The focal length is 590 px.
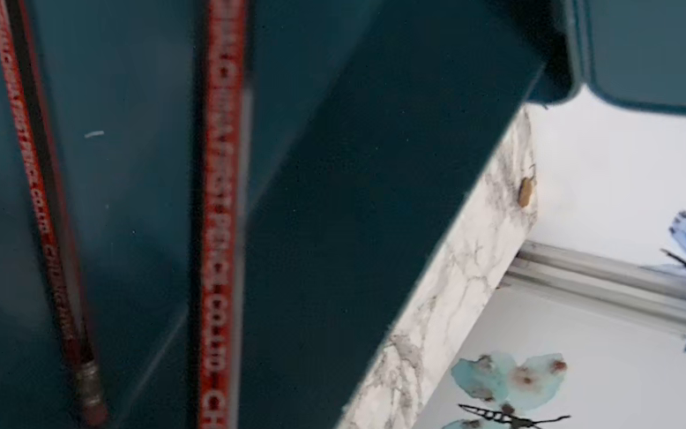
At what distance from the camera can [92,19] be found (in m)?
0.122

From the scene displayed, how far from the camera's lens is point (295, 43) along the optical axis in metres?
0.174

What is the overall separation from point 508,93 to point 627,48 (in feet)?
0.098

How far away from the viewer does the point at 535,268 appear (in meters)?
0.667

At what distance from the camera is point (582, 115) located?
55.7cm

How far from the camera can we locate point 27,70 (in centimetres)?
11.2

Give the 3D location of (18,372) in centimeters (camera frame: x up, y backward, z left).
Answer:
(-3.5, -12.6, 7.7)

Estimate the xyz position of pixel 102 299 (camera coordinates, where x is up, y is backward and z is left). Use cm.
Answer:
(-2.0, -14.1, 6.1)

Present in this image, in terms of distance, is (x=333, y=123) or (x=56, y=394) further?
(x=333, y=123)

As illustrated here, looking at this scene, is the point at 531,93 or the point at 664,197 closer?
the point at 531,93

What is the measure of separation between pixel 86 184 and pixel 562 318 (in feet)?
1.934

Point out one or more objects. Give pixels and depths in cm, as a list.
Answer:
- red pencil (225,196): 7.4 cm

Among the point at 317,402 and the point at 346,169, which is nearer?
the point at 317,402

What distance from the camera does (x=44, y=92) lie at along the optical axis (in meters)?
0.116

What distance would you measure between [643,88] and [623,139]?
1.436 ft

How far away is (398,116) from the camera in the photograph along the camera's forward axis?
0.175m

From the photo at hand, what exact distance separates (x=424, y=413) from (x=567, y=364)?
134mm

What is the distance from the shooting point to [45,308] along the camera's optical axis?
0.425 feet
